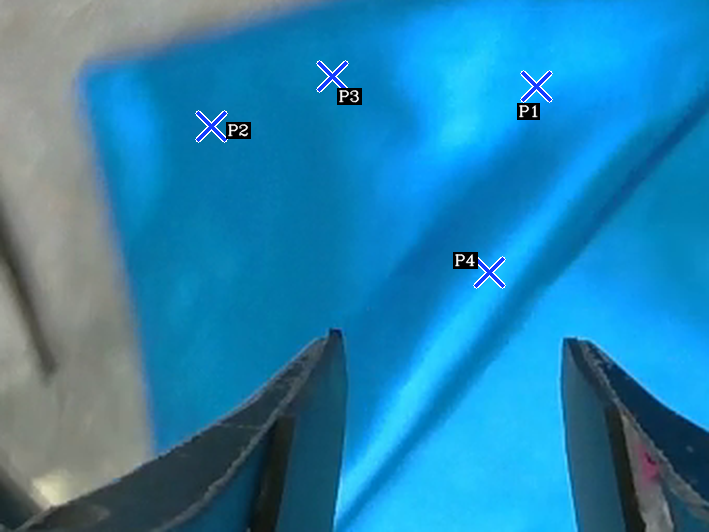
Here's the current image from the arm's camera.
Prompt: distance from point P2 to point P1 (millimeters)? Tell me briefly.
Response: Around 117 mm, point to point.

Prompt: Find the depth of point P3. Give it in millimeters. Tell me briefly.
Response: Depth: 222 mm.

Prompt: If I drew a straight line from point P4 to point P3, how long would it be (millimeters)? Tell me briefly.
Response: About 68 mm.

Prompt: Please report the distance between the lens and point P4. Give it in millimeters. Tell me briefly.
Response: Around 206 mm.

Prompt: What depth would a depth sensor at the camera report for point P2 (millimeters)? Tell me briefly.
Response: About 260 mm from the camera.

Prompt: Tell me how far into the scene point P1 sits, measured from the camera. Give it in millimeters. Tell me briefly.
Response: It's roughly 181 mm from the lens.

